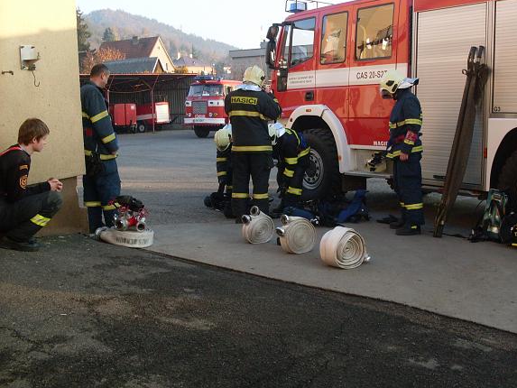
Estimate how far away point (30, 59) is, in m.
5.844
